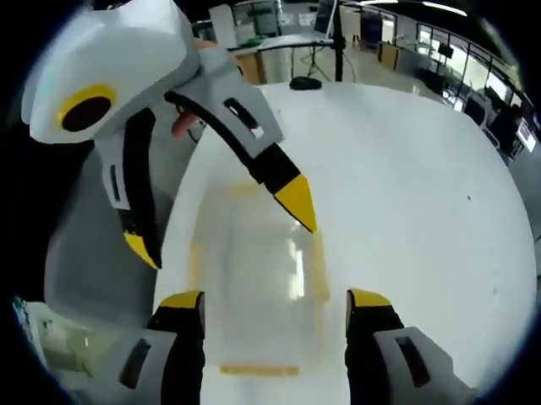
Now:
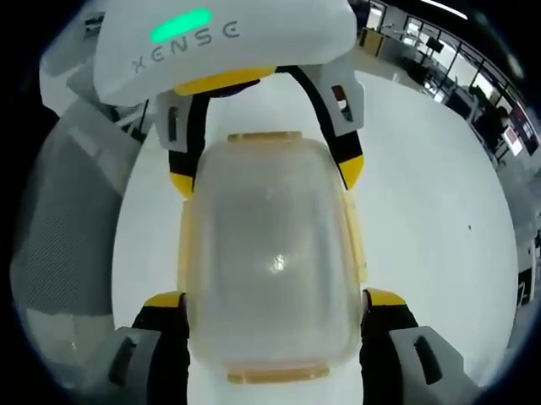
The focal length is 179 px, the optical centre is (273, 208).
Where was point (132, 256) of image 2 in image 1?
[193, 207]
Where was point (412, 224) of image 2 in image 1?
[408, 187]
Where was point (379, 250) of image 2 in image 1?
[382, 200]
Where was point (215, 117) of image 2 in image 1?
hidden
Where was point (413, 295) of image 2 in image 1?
[417, 239]
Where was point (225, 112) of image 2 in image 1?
hidden
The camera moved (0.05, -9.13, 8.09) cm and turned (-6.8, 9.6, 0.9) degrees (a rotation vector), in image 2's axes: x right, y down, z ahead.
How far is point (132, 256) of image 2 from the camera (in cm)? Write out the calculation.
Same point in image 1: (193, 207)
Lens distortion: too large to triangulate
Estimated depth ≈ 16.8 cm
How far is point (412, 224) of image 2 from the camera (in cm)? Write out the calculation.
Same point in image 1: (408, 187)
Lens distortion: too large to triangulate
Estimated depth ≈ 18.7 cm
